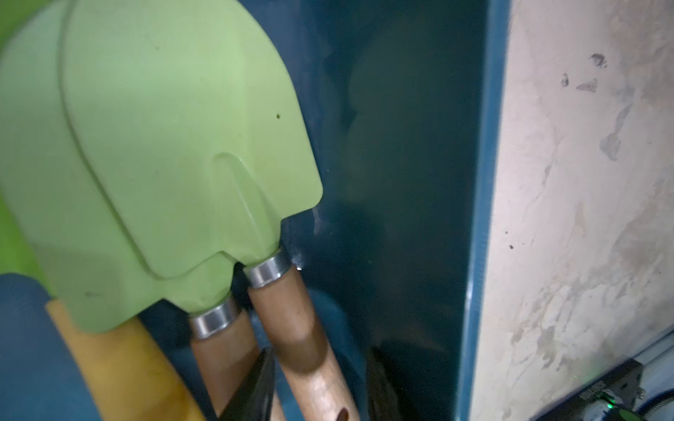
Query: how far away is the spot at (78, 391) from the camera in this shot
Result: 0.090 meters
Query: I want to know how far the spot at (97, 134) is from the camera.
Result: 0.061 meters
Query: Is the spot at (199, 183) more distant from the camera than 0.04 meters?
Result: Yep
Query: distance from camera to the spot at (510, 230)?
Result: 0.180 meters
